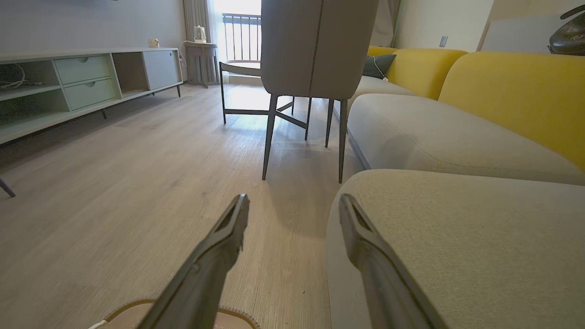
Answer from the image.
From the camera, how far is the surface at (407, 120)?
~0.93 m
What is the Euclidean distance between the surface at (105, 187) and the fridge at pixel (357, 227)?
I can't find the fridge in this picture.
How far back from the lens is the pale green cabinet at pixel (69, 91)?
~1.36 m
